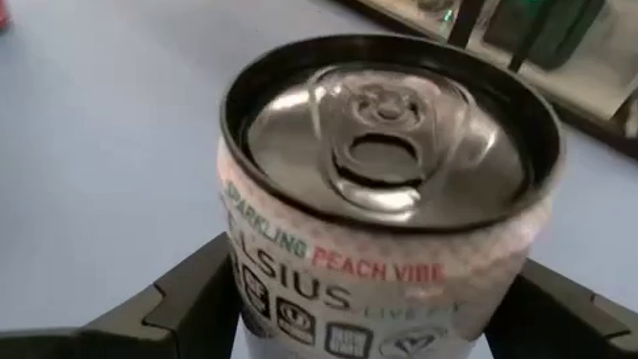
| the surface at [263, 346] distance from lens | 3.3 in. |
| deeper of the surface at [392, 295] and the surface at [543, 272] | The surface at [543, 272]. |
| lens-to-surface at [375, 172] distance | 2.8 in. |
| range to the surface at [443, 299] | 2.5 in. |
